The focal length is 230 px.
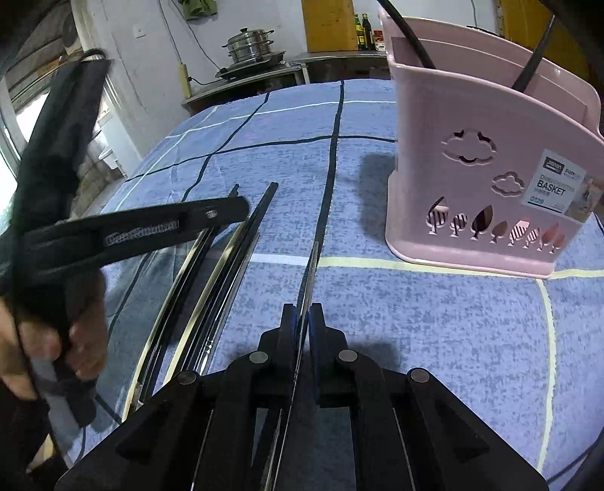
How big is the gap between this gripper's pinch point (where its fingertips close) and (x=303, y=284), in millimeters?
21

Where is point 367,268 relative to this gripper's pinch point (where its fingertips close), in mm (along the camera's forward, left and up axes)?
(6, -39, 28)

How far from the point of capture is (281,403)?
0.066 meters

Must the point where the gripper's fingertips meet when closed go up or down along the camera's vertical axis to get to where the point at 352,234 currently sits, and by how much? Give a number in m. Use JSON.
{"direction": "up", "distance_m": 0.050}

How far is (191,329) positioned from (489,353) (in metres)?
0.181

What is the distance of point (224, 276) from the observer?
15.6 centimetres

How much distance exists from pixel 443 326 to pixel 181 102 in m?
1.523

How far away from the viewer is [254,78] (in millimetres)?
902

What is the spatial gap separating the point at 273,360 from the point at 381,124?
0.279 meters

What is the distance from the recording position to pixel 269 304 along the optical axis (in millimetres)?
136

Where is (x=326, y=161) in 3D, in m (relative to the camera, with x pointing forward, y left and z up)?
(0.210, -0.025, 0.089)

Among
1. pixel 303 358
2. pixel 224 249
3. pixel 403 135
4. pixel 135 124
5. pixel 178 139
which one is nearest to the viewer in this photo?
pixel 403 135

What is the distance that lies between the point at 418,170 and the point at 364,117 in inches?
8.96

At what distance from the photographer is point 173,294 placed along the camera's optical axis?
15.6 centimetres

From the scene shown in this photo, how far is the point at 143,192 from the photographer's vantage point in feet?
0.922

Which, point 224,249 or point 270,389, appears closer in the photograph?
point 270,389

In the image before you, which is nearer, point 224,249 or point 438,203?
point 438,203

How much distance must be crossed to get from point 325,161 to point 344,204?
6.4 cm

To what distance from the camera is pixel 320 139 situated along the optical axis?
23.8 cm

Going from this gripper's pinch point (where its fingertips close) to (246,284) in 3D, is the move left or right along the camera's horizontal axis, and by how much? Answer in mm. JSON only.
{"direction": "left", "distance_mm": 36}

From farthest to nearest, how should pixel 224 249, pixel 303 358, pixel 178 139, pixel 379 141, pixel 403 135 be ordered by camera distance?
1. pixel 178 139
2. pixel 379 141
3. pixel 224 249
4. pixel 303 358
5. pixel 403 135

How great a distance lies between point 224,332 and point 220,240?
0.078 m

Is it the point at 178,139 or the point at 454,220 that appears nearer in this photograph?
the point at 454,220

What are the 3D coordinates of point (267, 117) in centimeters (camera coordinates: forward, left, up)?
(33.5, 5.5, 22.6)

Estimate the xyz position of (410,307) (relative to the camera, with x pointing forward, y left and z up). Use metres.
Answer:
(0.114, -0.060, -0.029)

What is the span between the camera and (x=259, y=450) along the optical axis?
0.279 ft

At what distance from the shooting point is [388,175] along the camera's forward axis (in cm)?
18.3
